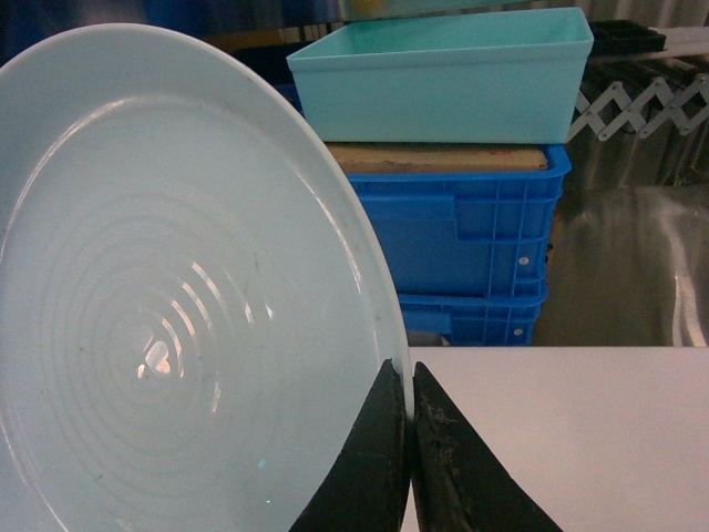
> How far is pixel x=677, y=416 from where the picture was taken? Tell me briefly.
Looks like 429mm.
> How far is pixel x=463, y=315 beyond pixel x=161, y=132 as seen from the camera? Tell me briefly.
412mm behind.
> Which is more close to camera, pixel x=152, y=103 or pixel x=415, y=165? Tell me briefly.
Pixel x=152, y=103, by the look of it.
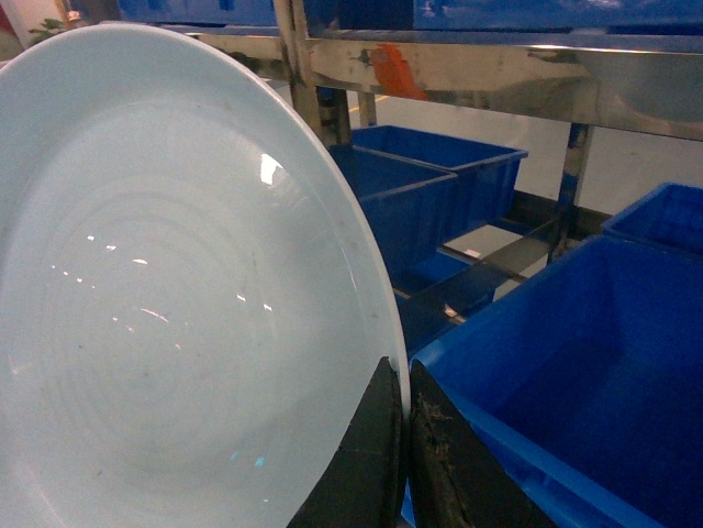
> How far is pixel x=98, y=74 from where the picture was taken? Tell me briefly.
Looks like 121mm.
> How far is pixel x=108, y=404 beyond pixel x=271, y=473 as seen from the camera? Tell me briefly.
21mm behind.
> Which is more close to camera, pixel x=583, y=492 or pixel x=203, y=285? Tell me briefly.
Pixel x=203, y=285, by the look of it.
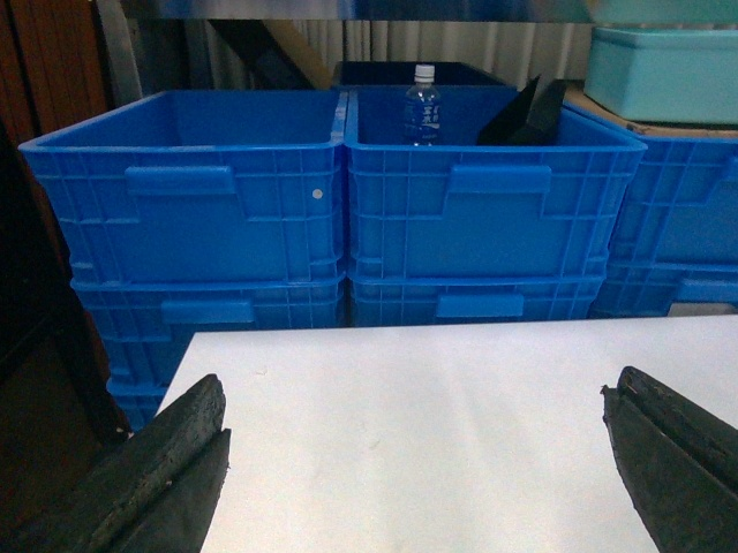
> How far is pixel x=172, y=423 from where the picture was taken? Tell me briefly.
Looks like 83mm.
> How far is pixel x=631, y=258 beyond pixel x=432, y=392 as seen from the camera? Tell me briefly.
118mm behind.
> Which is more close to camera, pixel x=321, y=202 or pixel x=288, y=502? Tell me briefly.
Pixel x=288, y=502, by the look of it.
